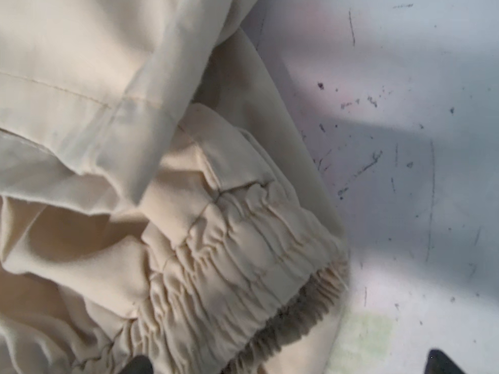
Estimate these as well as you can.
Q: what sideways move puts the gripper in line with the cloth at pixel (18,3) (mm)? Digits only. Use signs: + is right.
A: -100
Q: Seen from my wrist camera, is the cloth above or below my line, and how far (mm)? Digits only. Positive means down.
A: -83
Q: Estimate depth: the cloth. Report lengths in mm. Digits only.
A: 133
